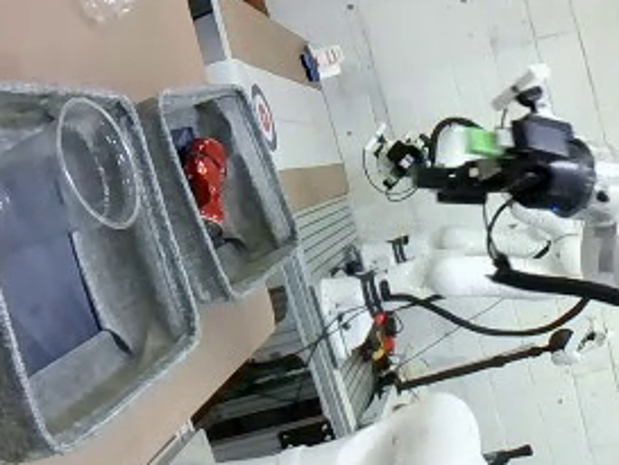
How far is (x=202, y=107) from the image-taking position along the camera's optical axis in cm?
101.9

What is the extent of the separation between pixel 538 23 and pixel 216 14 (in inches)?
73.61

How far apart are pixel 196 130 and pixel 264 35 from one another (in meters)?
1.446

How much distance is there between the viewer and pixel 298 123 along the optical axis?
248.3 centimetres

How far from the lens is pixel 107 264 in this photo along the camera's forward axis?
2.288 feet

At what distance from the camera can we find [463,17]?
3.447 m

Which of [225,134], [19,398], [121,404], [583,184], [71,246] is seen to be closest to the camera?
[19,398]

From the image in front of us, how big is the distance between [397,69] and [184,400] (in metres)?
2.894

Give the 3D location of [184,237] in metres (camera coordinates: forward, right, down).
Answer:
(0.783, -0.119, 0.003)

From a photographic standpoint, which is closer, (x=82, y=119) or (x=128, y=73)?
(x=82, y=119)

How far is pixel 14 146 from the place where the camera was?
61.3 cm

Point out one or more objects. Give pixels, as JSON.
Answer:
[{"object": "black cable", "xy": [527, 280]}]

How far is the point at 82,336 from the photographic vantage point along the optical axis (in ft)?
2.137

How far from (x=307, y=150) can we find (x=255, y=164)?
1.452 m

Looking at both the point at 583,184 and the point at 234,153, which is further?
the point at 234,153

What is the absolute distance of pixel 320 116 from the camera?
2.820 meters

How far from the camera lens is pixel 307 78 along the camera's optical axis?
282.5cm

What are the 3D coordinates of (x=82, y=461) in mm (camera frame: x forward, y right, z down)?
(605, -178, 173)
